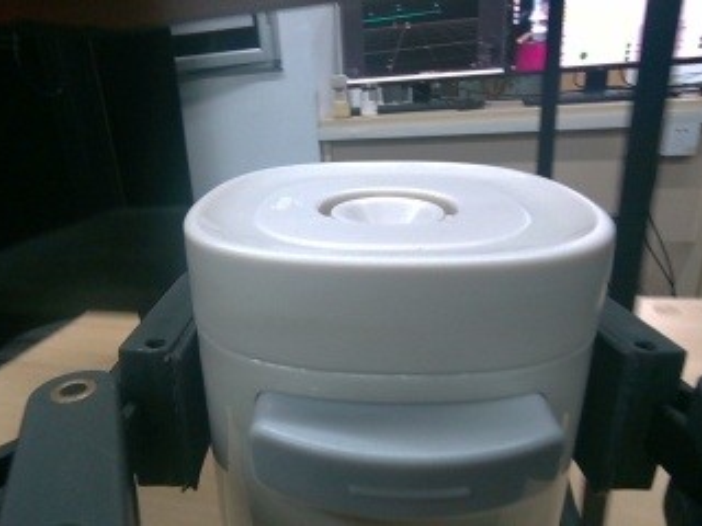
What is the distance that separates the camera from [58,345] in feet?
1.791

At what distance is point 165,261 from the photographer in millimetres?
306

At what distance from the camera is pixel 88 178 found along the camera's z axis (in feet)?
4.842

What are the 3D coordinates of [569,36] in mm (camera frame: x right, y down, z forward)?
(756, -787, 1670)

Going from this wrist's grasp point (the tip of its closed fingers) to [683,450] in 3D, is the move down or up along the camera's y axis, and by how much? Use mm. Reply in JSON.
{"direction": "down", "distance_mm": 20}

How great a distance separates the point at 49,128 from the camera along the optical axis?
4.706ft

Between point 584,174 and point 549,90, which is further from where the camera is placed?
point 584,174

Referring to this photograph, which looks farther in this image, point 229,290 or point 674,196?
point 674,196

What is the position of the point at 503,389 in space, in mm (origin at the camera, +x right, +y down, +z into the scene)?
(20, 16, 62)

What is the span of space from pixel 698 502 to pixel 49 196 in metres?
1.800

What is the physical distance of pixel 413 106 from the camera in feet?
5.492

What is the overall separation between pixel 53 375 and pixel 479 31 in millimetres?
1756

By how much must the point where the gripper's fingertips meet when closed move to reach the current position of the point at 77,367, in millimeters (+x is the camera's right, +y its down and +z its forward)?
(-294, 104, 381)

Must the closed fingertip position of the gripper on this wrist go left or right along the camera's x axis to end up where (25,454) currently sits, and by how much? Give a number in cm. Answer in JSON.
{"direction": "left", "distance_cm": 4.2}

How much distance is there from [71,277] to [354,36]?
1.778 m

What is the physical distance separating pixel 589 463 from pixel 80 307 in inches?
10.27

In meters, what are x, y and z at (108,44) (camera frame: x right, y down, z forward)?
(-0.746, -0.673, 1.432)

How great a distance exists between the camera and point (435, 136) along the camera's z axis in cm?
154.6

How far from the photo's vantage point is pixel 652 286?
5.111 feet

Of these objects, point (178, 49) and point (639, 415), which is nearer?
point (639, 415)

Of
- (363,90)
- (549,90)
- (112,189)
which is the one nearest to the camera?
(549,90)

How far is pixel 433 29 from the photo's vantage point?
176.7 centimetres

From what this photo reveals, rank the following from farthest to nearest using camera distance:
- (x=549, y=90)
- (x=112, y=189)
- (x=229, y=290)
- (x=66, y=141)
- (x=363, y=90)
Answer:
(x=363, y=90) > (x=66, y=141) > (x=112, y=189) > (x=549, y=90) > (x=229, y=290)

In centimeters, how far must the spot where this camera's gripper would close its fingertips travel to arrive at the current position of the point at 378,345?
5.5

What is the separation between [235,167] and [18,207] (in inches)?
28.45

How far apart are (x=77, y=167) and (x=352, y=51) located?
1080 millimetres

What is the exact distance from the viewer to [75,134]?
1426mm
